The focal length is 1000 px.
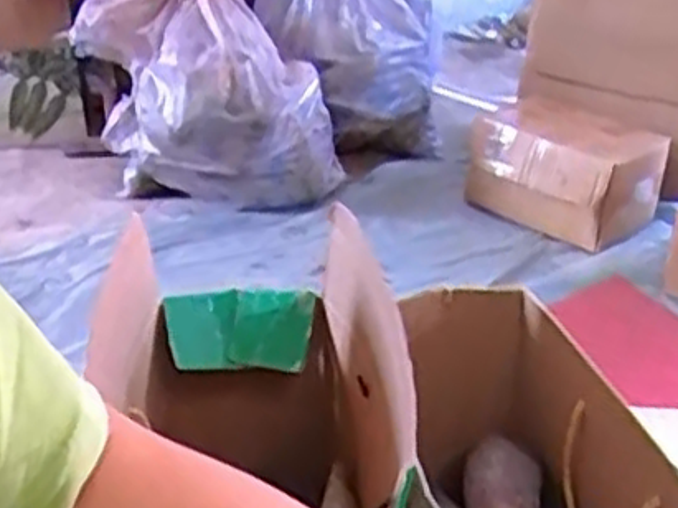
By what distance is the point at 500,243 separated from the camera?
5.269ft

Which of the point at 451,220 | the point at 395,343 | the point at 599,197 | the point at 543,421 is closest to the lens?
the point at 395,343

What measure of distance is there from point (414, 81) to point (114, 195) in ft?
1.864

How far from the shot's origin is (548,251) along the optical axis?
1.539 metres

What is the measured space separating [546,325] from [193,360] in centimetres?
29.3

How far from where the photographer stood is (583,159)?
1484mm

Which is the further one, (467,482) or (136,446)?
(467,482)

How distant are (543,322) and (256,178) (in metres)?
0.855

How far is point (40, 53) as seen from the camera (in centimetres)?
183.6

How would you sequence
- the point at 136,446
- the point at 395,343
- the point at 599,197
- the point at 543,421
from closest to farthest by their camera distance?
the point at 136,446 < the point at 395,343 < the point at 543,421 < the point at 599,197

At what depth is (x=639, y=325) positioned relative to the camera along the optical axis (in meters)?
1.438

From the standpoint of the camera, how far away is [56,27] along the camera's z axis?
1.746m

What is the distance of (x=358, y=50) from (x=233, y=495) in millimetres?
1527

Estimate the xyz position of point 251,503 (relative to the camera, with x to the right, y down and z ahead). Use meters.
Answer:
(-0.032, 0.092, 0.367)

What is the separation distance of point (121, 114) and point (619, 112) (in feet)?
2.723

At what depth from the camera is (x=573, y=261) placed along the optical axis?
59.66 inches

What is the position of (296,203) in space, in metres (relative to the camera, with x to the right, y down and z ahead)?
(-0.071, -0.083, 1.675)

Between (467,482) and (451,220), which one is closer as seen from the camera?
(467,482)

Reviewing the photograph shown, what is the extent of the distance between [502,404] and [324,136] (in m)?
0.920

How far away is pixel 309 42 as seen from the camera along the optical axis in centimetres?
183.9

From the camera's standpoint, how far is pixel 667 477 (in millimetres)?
653

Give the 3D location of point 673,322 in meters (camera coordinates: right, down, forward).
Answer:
(0.479, 0.097, 1.397)

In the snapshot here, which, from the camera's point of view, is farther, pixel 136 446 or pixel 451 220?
pixel 451 220
